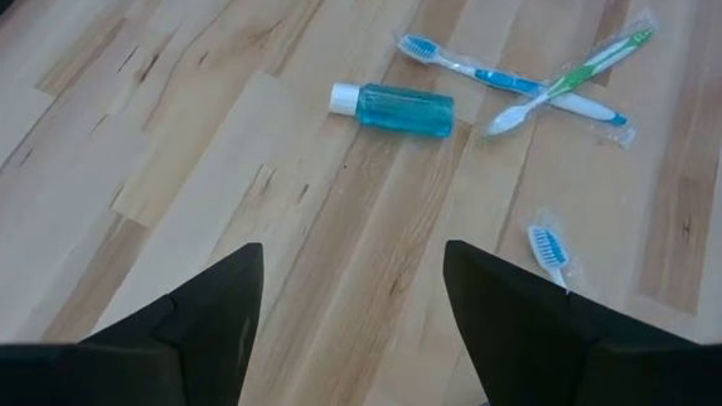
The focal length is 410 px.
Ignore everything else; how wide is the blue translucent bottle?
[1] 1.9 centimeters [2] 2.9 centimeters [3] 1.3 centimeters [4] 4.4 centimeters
2
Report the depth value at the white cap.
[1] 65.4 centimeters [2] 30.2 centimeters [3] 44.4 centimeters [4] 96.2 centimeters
2
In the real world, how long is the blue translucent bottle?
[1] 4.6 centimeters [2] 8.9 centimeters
2
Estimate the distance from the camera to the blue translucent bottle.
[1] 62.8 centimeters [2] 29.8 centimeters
2
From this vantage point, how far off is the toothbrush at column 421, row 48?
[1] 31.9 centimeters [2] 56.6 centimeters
1
